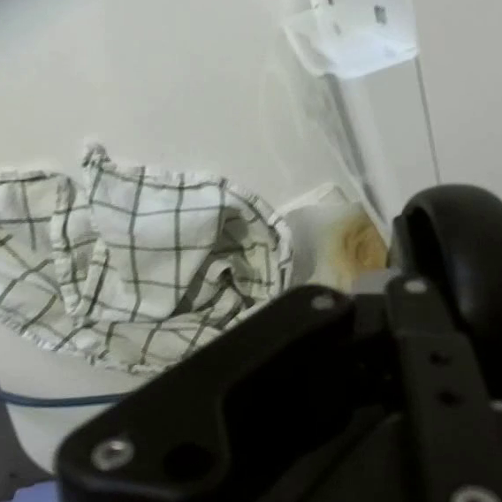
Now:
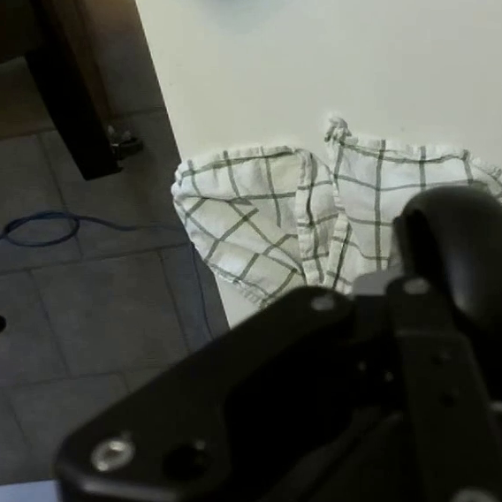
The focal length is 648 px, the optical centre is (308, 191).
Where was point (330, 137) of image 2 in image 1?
[87, 162]
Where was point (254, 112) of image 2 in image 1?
[6, 136]
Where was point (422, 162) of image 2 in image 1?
[180, 188]
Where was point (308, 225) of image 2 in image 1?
[65, 250]
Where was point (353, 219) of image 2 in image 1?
[110, 244]
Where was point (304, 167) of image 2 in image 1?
[60, 192]
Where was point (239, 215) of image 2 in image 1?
out of view
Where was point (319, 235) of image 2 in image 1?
[76, 260]
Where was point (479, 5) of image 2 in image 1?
[229, 43]
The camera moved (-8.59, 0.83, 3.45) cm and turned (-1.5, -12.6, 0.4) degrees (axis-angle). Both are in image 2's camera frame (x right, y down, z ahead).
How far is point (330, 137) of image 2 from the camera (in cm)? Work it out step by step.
Match in image 1: (87, 162)
Lens distortion: small
With the camera's turn undone = (87, 162) rotated by (1.5, 12.6, -0.4) degrees = (237, 148)
Shift in x = 237 - 330 = -93 px
Pixels from centre = 237 - 308 = -71 px
Depth = (focal length × move right - pixels from centre × move ahead) / shift = (648 × (-8.59) - (-71) × 3.45) / (-93) = (-5566.32 - (-244.95)) / (-93) = -5321.37 / (-93) = 57.2 cm
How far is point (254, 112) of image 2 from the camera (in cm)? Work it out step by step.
Match in image 1: (6, 136)
Lens distortion: small
With the camera's turn undone = (6, 136) rotated by (1.5, 12.6, -0.4) degrees = (165, 125)
Shift in x = 165 - 254 = -89 px
Pixels from centre = 165 - 308 = -143 px
Depth = (focal length × move right - pixels from centre × move ahead) / shift = (648 × (-8.59) - (-143) × 3.45) / (-89) = (-5566.32 - (-493.35)) / (-89) = -5072.97 / (-89) = 57.0 cm
